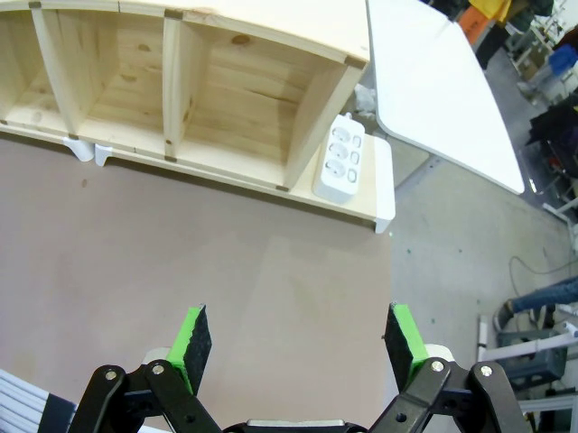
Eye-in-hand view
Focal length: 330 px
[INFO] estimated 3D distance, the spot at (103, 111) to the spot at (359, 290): 21.9 in
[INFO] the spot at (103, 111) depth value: 19.1 in
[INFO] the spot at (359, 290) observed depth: 22.4 in
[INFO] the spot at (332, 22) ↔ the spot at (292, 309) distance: 16.5 in
